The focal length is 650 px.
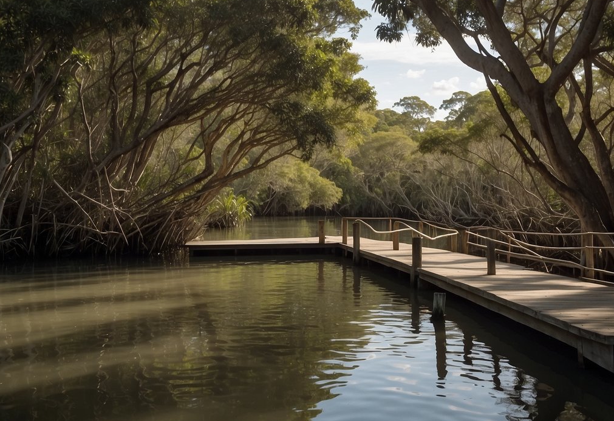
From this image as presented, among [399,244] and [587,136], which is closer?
[399,244]

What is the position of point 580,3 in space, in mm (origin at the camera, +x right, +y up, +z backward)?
(7898, 5987, -18824)

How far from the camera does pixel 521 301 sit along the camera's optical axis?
838cm

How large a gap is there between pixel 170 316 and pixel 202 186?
34.5 feet

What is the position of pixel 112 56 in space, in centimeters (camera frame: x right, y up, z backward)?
(-488, 384, -1611)

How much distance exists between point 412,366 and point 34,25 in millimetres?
10139

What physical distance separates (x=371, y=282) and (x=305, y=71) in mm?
6239

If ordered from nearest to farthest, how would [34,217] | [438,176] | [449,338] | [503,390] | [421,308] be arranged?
[503,390] < [449,338] < [421,308] < [34,217] < [438,176]

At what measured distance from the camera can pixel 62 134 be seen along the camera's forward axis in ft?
62.9

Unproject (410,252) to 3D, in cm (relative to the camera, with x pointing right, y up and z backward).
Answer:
(254, -102, -1597)

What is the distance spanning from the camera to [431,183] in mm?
38109

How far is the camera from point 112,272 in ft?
50.9

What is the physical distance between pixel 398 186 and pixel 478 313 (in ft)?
109

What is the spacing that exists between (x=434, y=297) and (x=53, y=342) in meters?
5.26

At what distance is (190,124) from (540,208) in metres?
12.7

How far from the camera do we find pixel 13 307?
10.8 m

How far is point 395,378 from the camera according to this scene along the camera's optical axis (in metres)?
6.68

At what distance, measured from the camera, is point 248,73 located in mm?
19212

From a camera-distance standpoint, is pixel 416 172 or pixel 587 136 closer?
pixel 587 136

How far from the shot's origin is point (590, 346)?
22.2 feet

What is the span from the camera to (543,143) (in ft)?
38.9

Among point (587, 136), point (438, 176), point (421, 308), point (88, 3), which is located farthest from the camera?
point (438, 176)

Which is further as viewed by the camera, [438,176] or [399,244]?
[438,176]
